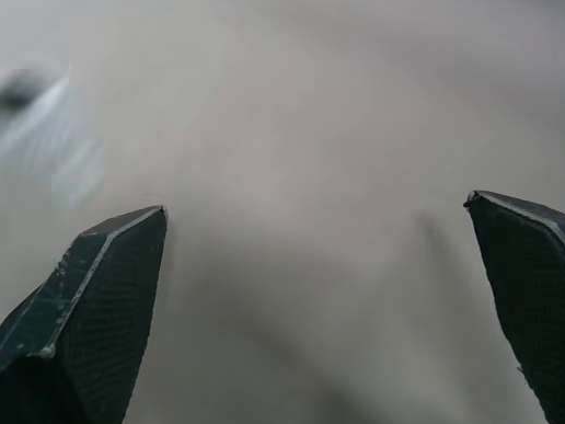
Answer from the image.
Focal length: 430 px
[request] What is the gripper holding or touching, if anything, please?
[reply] Nothing visible
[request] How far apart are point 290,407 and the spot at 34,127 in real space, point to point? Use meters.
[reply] 0.109
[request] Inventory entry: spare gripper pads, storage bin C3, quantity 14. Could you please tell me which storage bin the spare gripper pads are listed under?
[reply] The spare gripper pads are listed under storage bin C3.
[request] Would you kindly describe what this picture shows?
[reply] Two dark, textured gripper fingers are spread apart in front of a plain, blurry greyish surface, with a blurry whitish and dark object at the upper left.
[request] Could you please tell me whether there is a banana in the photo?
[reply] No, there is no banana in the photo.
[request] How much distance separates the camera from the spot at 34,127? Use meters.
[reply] 0.130
